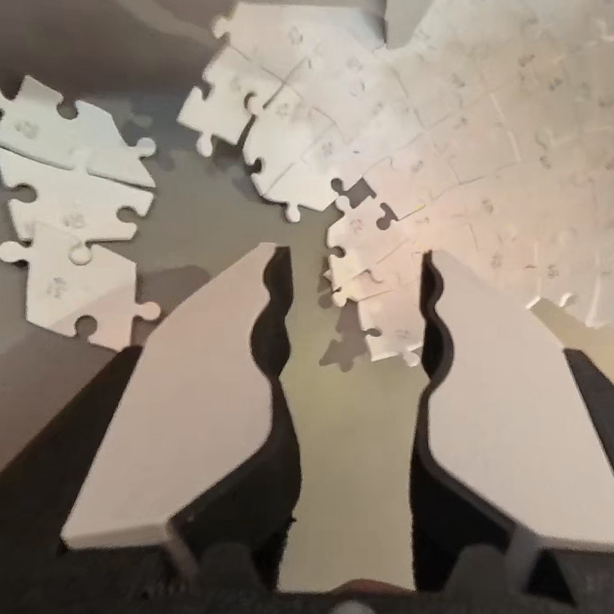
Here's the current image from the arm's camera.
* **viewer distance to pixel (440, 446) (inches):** 2.8
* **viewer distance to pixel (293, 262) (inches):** 7.1
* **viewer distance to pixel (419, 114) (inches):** 7.0
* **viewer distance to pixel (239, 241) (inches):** 6.7
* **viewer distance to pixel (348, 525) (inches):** 6.8
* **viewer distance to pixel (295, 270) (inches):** 7.1
